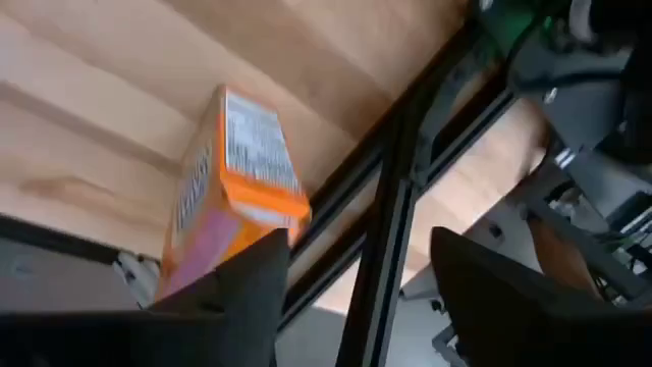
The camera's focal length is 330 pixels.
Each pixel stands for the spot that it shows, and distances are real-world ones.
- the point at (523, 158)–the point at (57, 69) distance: 0.390 meters.
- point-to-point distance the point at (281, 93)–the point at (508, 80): 0.168 meters.
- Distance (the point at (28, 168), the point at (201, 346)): 0.251 meters.
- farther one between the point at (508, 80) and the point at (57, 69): The point at (508, 80).
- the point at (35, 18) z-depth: 0.176 meters.
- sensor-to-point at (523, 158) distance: 0.342 meters.
